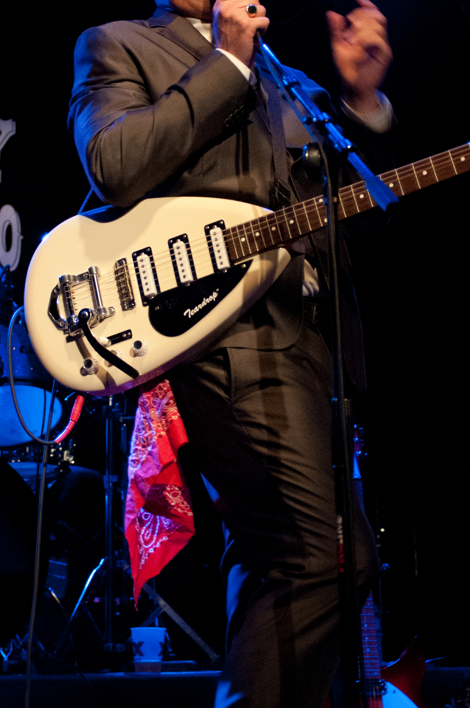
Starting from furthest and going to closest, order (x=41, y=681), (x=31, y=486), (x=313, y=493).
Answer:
(x=31, y=486) > (x=41, y=681) > (x=313, y=493)

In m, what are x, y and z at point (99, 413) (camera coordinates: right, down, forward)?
(-0.69, 0.30, 5.53)

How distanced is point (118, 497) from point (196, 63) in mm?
3662

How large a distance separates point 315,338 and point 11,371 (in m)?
0.74

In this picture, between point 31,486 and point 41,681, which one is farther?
point 31,486

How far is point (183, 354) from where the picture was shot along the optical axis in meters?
2.31

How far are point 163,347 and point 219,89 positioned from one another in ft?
1.88

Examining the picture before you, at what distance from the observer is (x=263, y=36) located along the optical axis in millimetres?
2408

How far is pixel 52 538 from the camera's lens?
5.70 m

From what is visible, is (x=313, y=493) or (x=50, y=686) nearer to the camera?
(x=313, y=493)

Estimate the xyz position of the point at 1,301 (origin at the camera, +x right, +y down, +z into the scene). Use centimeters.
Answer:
(-120, -27, 555)

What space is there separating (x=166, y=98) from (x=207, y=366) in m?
0.59

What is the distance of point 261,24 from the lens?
226 centimetres

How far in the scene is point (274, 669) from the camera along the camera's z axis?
6.91 ft

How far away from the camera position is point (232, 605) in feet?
7.50

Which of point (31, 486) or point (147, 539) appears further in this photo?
point (31, 486)

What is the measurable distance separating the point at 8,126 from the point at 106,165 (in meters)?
5.30

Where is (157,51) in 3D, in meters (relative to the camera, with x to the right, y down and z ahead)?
(-0.19, -0.74, 2.58)

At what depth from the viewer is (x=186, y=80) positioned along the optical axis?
230 centimetres

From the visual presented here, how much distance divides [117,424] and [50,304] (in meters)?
3.56

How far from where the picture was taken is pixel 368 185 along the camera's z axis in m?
2.02

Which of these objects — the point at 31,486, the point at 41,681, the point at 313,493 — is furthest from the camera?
the point at 31,486

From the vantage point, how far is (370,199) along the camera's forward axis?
7.85 ft
